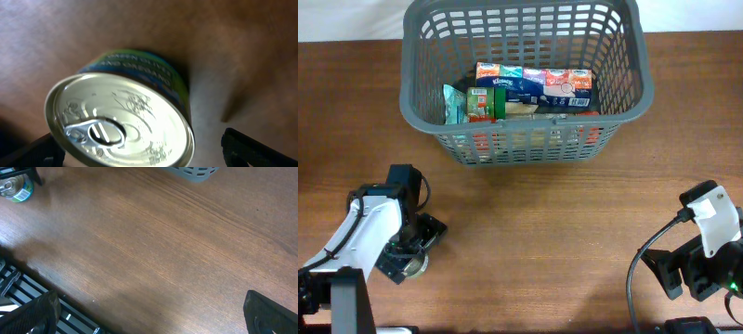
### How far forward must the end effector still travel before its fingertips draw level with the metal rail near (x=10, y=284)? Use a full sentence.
The along-axis distance from the fingertips to the metal rail near (x=10, y=284) works out to 0.232 m.

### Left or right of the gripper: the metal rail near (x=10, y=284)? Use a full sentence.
The metal rail near (x=10, y=284) is positioned to the gripper's left.

